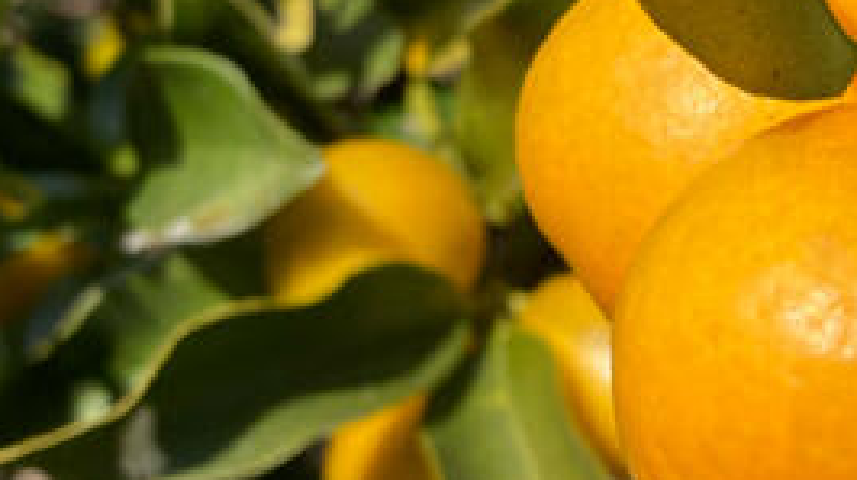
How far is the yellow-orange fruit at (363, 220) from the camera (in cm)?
23.5
